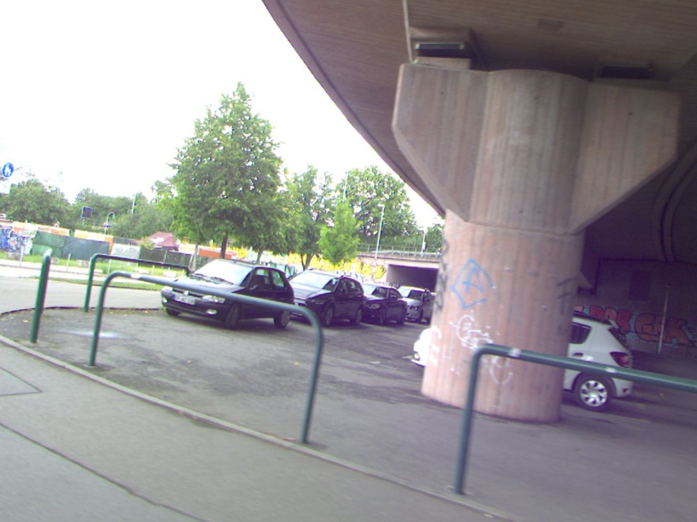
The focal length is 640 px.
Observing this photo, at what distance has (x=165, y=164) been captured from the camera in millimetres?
28644

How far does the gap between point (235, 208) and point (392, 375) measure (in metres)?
17.9

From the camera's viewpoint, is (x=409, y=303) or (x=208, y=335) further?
(x=409, y=303)

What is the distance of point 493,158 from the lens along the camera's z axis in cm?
868

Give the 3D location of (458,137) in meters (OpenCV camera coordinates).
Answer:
(1.53, -1.65, 8.88)

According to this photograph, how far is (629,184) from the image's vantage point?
849cm

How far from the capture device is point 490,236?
8597 millimetres

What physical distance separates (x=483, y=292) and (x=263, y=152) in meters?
22.1

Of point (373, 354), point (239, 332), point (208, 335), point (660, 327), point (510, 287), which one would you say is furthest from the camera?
point (660, 327)

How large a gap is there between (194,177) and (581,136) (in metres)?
22.3

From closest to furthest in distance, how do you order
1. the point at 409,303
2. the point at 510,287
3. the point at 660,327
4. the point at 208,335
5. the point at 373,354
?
the point at 510,287 → the point at 208,335 → the point at 373,354 → the point at 409,303 → the point at 660,327

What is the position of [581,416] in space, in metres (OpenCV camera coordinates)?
(3.70, 2.39, 10.19)

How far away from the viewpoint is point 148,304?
15376mm

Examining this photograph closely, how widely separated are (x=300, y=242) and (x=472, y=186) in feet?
181

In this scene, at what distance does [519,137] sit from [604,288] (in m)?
36.0

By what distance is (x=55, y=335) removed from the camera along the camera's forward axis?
8.67 meters

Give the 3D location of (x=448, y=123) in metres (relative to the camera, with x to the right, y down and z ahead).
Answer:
(1.38, -1.84, 8.91)

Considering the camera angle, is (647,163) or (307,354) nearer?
(647,163)

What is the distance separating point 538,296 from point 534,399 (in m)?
1.31

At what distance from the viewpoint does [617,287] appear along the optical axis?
4116 centimetres

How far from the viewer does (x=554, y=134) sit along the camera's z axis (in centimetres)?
850

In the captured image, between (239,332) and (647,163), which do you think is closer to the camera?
(647,163)

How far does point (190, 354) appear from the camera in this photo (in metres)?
8.91
